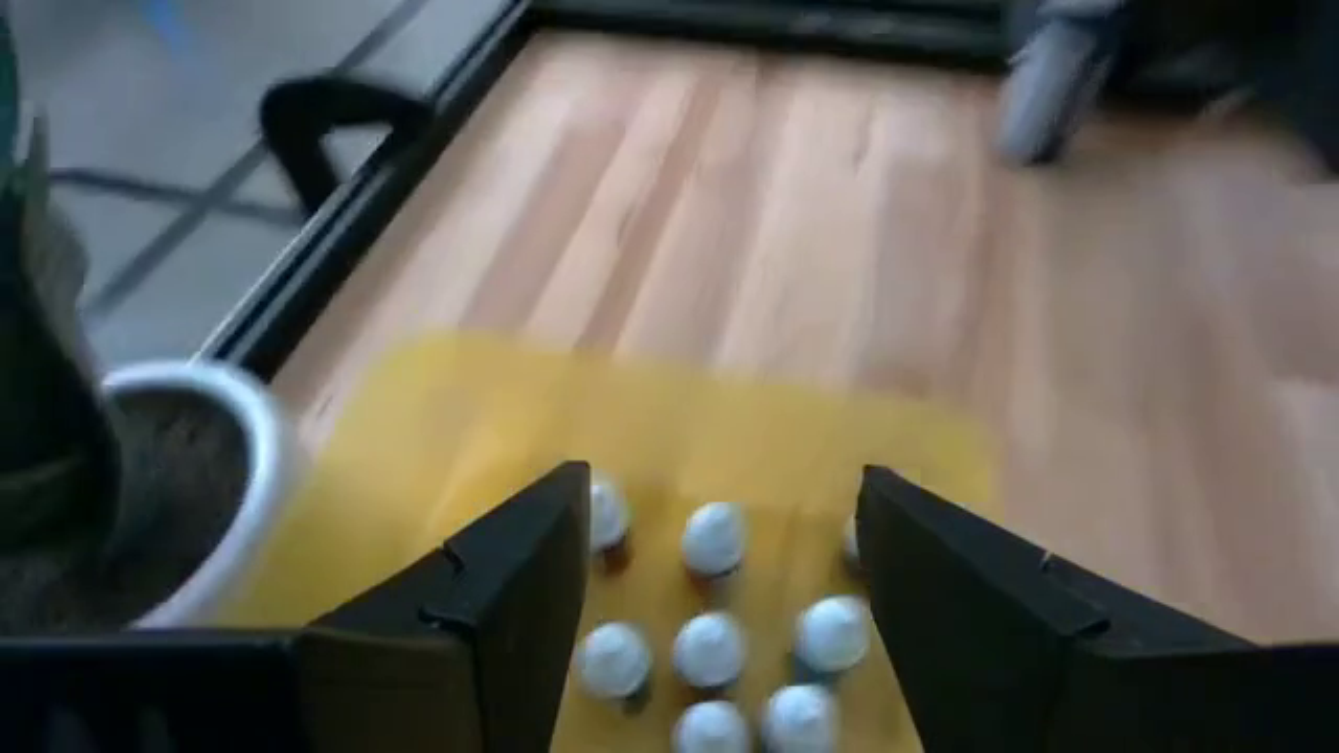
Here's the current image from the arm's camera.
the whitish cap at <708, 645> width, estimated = 19 mm
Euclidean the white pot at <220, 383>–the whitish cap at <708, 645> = 161 mm
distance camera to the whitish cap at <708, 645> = 183 mm
